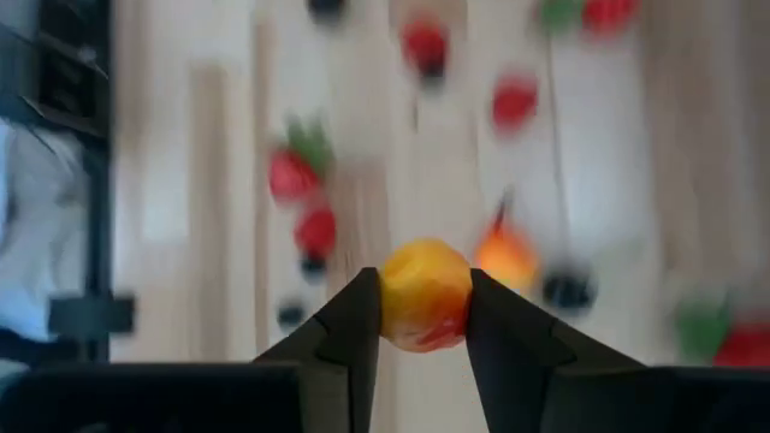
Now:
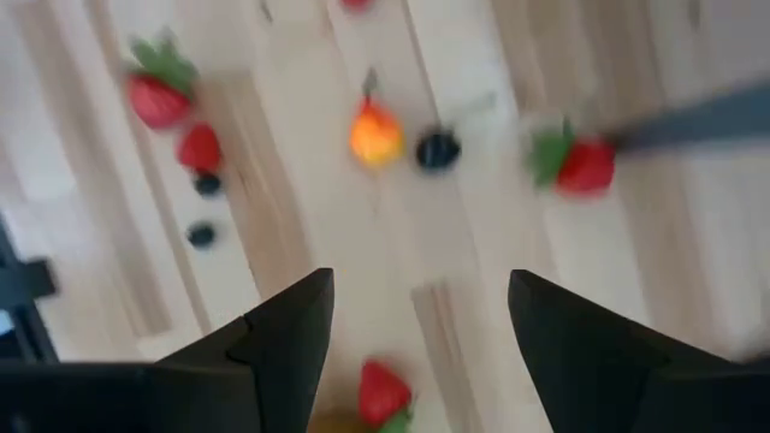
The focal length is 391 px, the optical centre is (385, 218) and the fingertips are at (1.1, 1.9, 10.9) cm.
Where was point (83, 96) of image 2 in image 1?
[224, 154]
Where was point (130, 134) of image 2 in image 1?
[253, 197]
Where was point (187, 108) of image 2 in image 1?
[316, 190]
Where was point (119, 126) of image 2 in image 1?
[245, 187]
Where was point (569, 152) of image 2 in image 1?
[726, 336]
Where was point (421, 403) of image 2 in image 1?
out of view
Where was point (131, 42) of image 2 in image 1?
[286, 120]
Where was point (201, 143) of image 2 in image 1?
[318, 226]
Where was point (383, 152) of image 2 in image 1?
[510, 278]
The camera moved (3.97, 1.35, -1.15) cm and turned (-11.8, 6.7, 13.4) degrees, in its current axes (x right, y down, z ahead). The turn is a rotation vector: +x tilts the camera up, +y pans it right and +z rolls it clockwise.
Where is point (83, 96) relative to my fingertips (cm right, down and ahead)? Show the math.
In image 1: (224, 154)
Lens distortion: small
Corrected for the turn = (224, 154) rotated by (11.8, -6.7, -13.4) degrees = (136, 112)
Parallax in x = 136 − 83 = 53 px
Pixels from centre = 136 − 385 = -249 px
Depth = (focal length × move right − pixels from centre × move ahead) / parallax = (391 × 3.97 − (-249) × (-1.15)) / 53 = (1552.27 − 286.35) / 53 = 1265.92 / 53 = 23.9 cm
Right of the camera ≈ -18.7 cm
Down from the camera ≈ -7.5 cm
From the fingertips = (right, down, depth) − fingertips = (-18.7, -7.5, 23.9) − (1.1, 1.9, 10.9) = (-19.8, -9.4, 13.0) cm
If I closed now, would that point be between the fingertips? no
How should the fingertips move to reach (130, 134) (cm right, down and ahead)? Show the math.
In image 1: (253, 197)
Lens distortion: small
Corrected for the turn = (253, 197) rotated by (11.8, -6.7, -13.4) degrees = (185, 151)
Parallax in x = 185 − 130 = 55 px
Pixels from centre = 185 − 385 = -200 px
Depth = (focal length × move right − pixels from centre × move ahead) / parallax = (391 × 3.97 − (-200) × (-1.15)) / 55 = (1552.27 − 230) / 55 = 1322.27 / 55 = 24.0 cm
Right of the camera ≈ -15.9 cm
Down from the camera ≈ -5.2 cm
From the fingertips = (right, down, depth) − fingertips = (-15.9, -5.2, 24.0) − (1.1, 1.9, 10.9) = (-17.0, -7.1, 13.1) cm
If I closed now, would that point be between the fingertips? no
